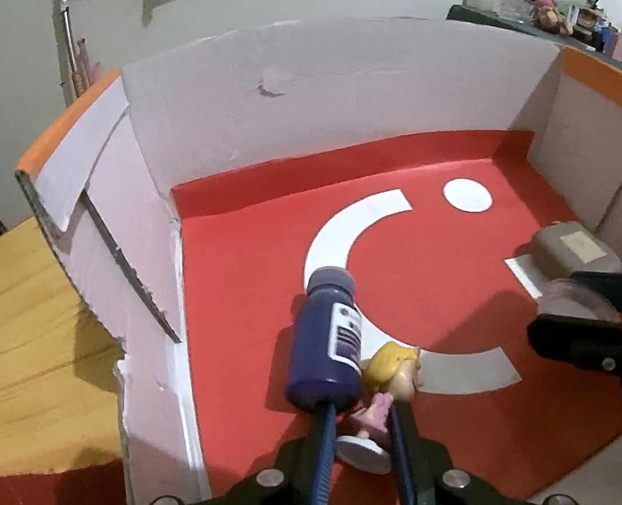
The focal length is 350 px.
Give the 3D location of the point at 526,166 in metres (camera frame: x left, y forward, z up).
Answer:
(-0.162, 0.231, 0.076)

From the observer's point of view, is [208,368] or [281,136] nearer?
[208,368]

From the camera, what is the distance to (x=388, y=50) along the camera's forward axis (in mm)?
173

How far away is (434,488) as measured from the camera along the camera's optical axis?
6.3 centimetres

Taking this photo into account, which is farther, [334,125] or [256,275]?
[334,125]

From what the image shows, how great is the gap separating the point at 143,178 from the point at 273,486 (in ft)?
0.516

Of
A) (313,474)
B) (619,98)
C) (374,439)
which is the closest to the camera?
(313,474)

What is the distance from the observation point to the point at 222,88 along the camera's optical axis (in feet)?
0.546

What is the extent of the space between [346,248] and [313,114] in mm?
81

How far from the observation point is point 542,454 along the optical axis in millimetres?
97

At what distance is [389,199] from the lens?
8.31 inches

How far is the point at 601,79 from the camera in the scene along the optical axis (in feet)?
0.487

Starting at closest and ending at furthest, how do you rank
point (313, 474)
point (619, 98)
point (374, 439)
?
point (313, 474) → point (374, 439) → point (619, 98)

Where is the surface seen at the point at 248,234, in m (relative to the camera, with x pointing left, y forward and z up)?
(0.036, 0.198, 0.011)

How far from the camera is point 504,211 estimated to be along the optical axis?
0.198 m

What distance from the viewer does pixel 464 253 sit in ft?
0.583

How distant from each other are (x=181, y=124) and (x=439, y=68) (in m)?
0.150

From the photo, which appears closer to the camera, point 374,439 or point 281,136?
point 374,439

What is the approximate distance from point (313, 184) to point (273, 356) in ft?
0.376

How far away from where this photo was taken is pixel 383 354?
12.0 centimetres

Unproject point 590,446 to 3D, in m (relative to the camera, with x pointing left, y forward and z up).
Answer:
(-0.113, 0.092, -0.074)

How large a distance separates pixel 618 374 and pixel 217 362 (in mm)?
158

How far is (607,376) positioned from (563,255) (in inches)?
2.65
